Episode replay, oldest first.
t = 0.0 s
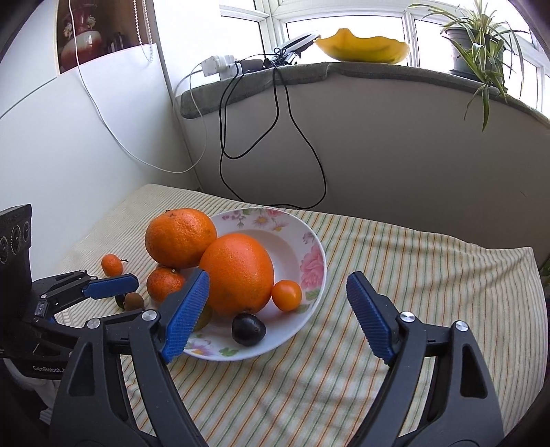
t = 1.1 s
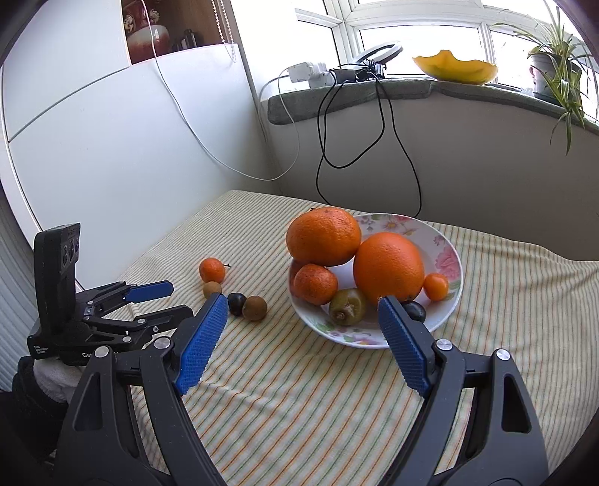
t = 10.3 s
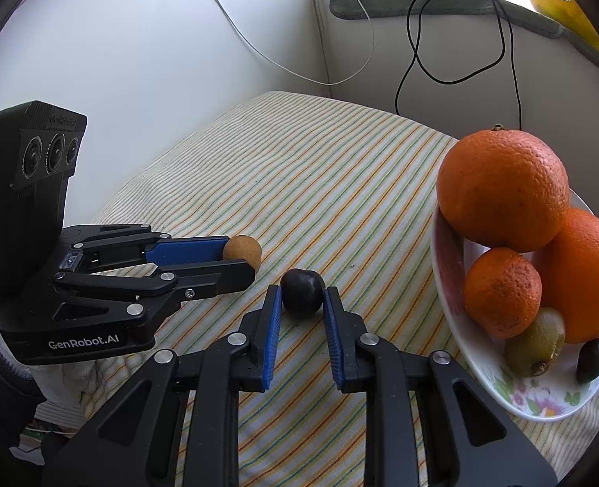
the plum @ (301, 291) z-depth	117 mm.
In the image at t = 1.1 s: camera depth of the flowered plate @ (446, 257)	202 mm.
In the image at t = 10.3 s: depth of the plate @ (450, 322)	79 mm.
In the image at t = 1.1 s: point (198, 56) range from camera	390 mm.
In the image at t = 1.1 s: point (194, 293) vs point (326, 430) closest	Point (326, 430).
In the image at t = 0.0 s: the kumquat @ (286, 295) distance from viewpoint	148 mm.
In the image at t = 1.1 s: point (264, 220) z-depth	399 mm.
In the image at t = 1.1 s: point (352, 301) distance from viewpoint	179 mm.
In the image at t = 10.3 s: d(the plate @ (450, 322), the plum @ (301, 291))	71 mm.
